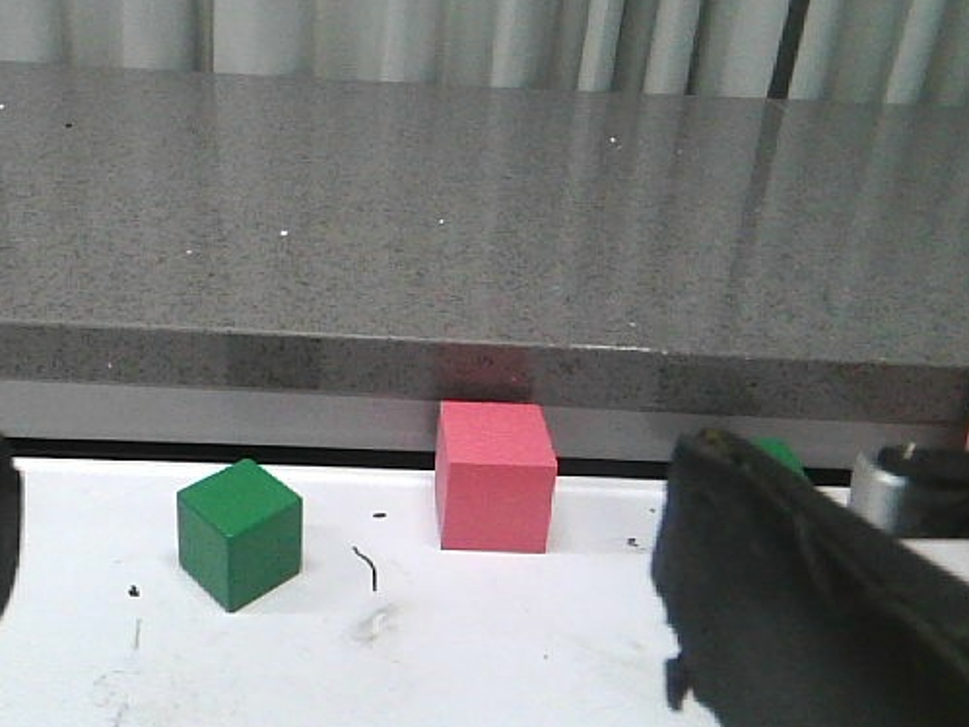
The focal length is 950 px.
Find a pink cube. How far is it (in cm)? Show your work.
Pixel: (494, 473)
Edges: (492, 550), (499, 403)
Span in the image = sqrt((499 - 492)**2 + (550 - 403)**2) = 147 px
True span ~ 8.2 cm
Distance from the camera = focal length * true span / span in the image = 950 * 8.2 / 147 = 53.0 cm
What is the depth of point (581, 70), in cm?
111.4
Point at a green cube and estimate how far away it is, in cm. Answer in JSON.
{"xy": [239, 533], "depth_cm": 47.0}
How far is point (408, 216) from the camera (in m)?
0.733
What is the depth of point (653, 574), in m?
0.105
